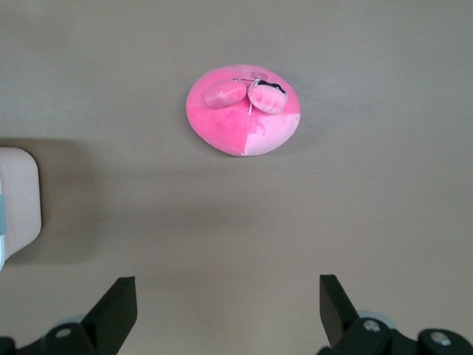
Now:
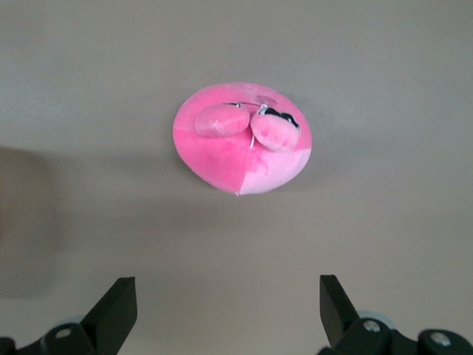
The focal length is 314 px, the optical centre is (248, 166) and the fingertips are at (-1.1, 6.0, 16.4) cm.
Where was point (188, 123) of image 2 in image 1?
[198, 99]
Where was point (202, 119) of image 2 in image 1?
[209, 92]
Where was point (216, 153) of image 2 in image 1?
[223, 121]
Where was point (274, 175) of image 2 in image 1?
[271, 135]
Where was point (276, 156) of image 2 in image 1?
[270, 119]
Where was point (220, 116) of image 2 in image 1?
[224, 88]
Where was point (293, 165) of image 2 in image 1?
[286, 127]
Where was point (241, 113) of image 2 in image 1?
[239, 84]
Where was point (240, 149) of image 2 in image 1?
[241, 115]
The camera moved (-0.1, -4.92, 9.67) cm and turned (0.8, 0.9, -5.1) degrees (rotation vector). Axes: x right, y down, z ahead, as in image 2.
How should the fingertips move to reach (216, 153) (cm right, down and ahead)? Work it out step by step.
In image 1: (223, 121)
Lens distortion: small
Without the rotation = (223, 121) rotated by (-0.8, -0.9, 5.1) degrees = (222, 123)
Parallax in y = 123 - 153 = -30 px
Pixels from centre = 123 - 166 = -43 px
Depth = (focal length · move down - pixels from centre · move ahead) / parallax = (314 · (-4.92) - (-43) · 9.67) / (-30) = (-1544.88 - (-415.81)) / (-30) = -1129.07 / (-30) = 37.6 cm
Right of the camera = (x - centre x) · depth / focal length = (216 - 248) · 37.6 / 314 = -3.8 cm
Down from the camera = (y - centre y) · depth / focal length = (153 - 166) · 37.6 / 314 = -1.6 cm
Offset = (right, down, depth) - fingertips = (-3.8, -1.6, 37.6) - (-1.1, 6.0, 16.4) = (-2.7, -7.6, 21.2) cm
Between the fingers? no
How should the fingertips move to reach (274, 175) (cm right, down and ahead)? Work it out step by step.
In image 1: (271, 135)
Lens distortion: small
Without the rotation = (271, 135) rotated by (-0.8, -0.9, 5.1) degrees = (268, 141)
Parallax in y = 141 - 175 = -34 px
Pixels from centre = 141 - 166 = -25 px
Depth = (focal length · move down - pixels from centre · move ahead) / parallax = (314 · (-4.92) - (-25) · 9.67) / (-34) = (-1544.88 - (-241.75)) / (-34) = -1303.13 / (-34) = 38.3 cm
Right of the camera = (x - centre x) · depth / focal length = (274 - 248) · 38.3 / 314 = 3.2 cm
Down from the camera = (y - centre y) · depth / focal length = (175 - 166) · 38.3 / 314 = 1.1 cm
Offset = (right, down, depth) - fingertips = (3.2, 1.1, 38.3) - (-1.1, 6.0, 16.4) = (4.3, -4.9, 21.9) cm
Between the fingers? no
